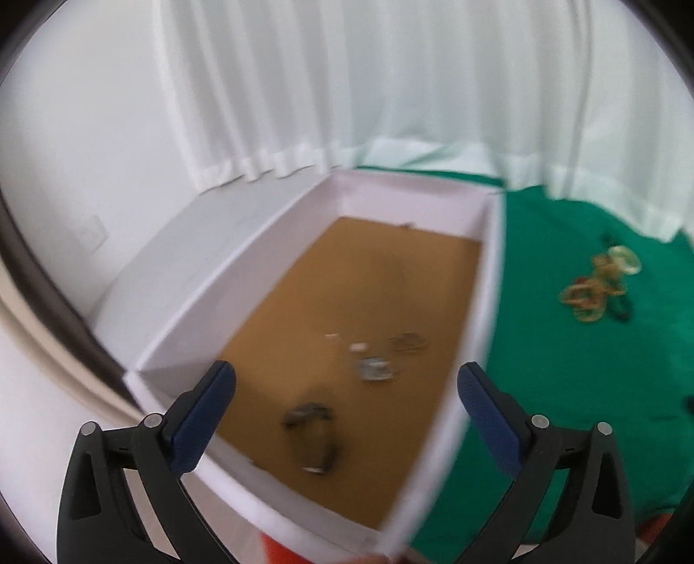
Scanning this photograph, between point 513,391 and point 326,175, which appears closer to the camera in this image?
point 513,391

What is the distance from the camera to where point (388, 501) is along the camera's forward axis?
19.0cm

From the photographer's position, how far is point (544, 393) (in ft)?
0.742

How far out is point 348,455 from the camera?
0.230 metres

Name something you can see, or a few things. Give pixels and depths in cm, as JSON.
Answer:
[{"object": "dark watch", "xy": [310, 438], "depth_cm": 24.6}, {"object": "white box", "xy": [487, 303], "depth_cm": 21.5}]

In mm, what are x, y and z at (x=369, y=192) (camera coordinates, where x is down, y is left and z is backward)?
(-170, -43, -464)

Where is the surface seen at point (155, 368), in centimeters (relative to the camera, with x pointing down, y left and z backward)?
(9.4, 22.0, -24.3)

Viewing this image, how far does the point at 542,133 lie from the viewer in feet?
1.405

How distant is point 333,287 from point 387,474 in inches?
10.35

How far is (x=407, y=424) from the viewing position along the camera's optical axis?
0.244 meters

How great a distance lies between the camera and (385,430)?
243mm

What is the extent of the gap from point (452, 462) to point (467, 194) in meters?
0.366

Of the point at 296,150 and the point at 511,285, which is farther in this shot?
the point at 296,150

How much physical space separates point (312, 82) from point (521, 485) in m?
0.767

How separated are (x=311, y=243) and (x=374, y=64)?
18.58 inches

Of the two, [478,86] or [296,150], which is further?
[296,150]

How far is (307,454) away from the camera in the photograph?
23.4 cm

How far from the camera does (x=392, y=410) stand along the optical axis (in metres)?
0.257
